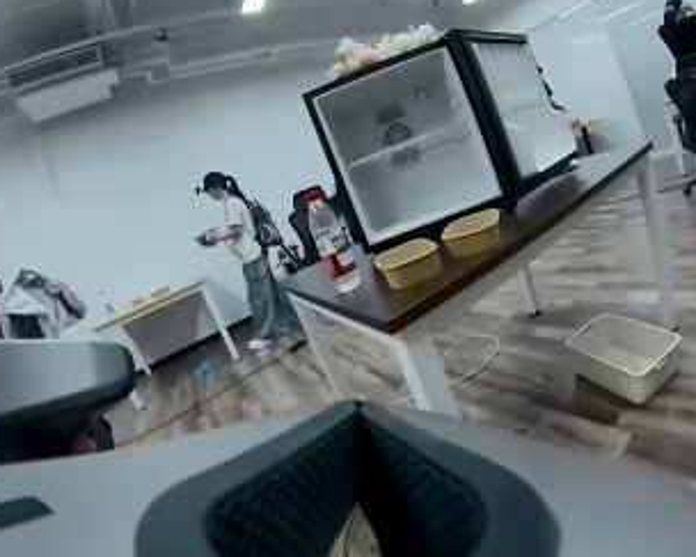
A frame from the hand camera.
**Question:** Need to know the nearer one: the fridge at pixel (429, 136) or the containers at pixel (408, 264).
**Answer:** containers

**Question:** What's the range from the camera to the surface at (259, 37)? I need it in meters. Leave out the unit.
**Answer:** 3.51

**Question:** At what distance from the camera does the surface at (532, 198) appear? I need it in meters. Leave out the unit.
**Answer:** 0.87

**Question:** Need depth of the surface at (305, 150) from the camera. I need it in meters. Leave out the unit.
**Answer:** 3.99

**Question:** The surface at (78, 250) is how far from the camera? I need it in meters. Leave out the unit.
**Answer:** 3.17

**Question:** Estimate how far the fridge at pixel (429, 136) lies from the containers at pixel (408, 264) in the physical scene. I need it in meters. Leave out the unit.
**Answer:** 0.61

**Question:** closer one? the surface at (145, 310) / the surface at (655, 308)
**Answer:** surface at (655, 308)

